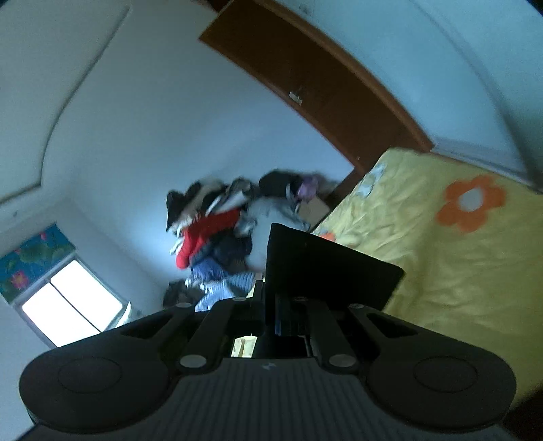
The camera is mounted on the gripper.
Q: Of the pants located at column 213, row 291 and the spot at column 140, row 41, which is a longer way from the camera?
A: spot at column 140, row 41
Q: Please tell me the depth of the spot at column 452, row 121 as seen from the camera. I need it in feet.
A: 2.3
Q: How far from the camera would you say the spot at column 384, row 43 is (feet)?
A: 2.1
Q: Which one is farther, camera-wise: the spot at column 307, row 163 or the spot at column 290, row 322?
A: spot at column 307, row 163
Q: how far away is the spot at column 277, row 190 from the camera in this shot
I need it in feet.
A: 7.1
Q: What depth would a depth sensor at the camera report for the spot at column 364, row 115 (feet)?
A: 6.5
